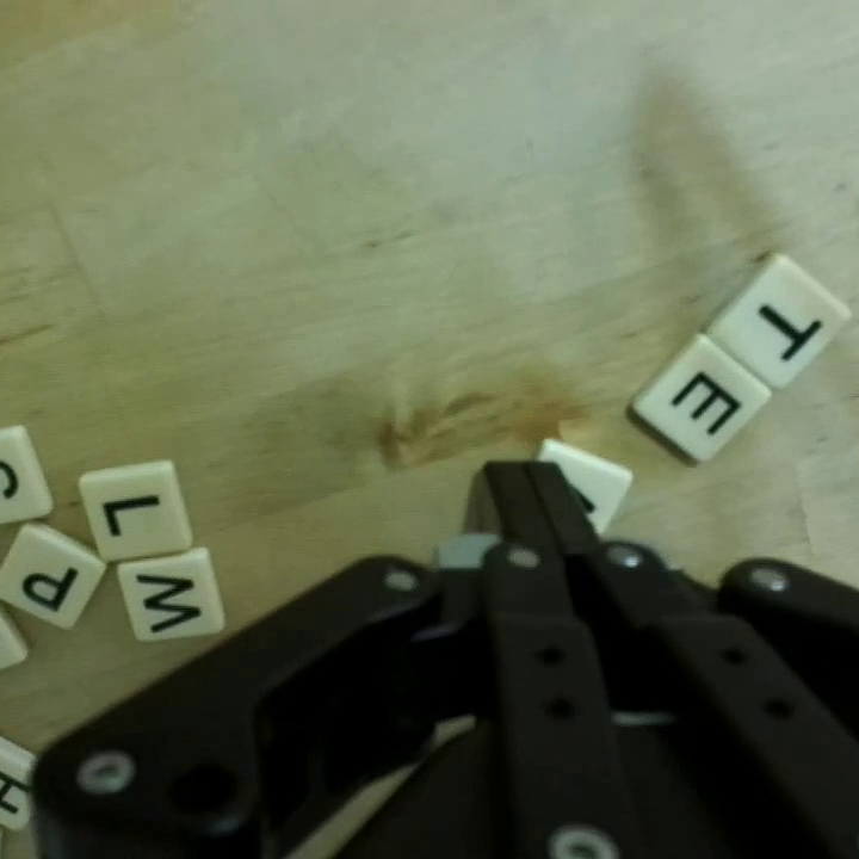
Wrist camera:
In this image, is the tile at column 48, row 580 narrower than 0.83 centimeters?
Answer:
no
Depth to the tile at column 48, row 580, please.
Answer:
roughly 0.18 meters
